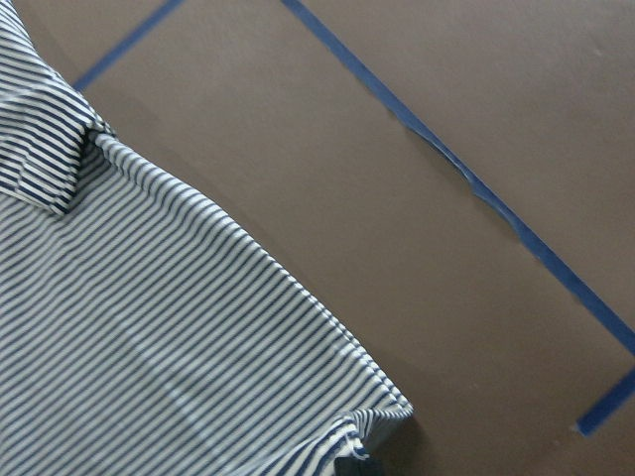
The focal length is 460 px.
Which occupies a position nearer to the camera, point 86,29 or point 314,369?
point 314,369

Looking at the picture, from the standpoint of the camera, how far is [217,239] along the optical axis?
10.97 inches

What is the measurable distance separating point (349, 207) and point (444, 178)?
0.066m

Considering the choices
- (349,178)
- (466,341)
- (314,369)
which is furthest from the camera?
(349,178)

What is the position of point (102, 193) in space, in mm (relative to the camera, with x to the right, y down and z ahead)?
(-145, -29, 307)

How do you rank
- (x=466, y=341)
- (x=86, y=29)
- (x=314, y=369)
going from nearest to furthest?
(x=314, y=369)
(x=466, y=341)
(x=86, y=29)

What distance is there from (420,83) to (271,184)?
0.406ft

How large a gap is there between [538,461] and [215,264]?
8.79 inches

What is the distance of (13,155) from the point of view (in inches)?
11.99

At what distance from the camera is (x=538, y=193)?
0.293 m

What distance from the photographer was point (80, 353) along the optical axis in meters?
0.284

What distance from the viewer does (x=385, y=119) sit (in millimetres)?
314

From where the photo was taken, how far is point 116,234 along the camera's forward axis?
298mm

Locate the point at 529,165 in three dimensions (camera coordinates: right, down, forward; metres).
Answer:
(0.136, -0.046, 0.297)

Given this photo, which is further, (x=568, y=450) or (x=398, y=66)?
(x=398, y=66)

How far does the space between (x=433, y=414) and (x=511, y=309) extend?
0.262ft

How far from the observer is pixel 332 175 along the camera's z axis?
31.2cm

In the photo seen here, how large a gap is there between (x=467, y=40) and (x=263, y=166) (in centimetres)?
16.6

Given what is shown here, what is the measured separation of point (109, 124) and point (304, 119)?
0.145m

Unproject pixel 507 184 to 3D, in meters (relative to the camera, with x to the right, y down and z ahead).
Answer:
(0.122, -0.033, 0.297)

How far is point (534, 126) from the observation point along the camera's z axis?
0.301m

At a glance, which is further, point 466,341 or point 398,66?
point 398,66

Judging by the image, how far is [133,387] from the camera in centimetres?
27.0
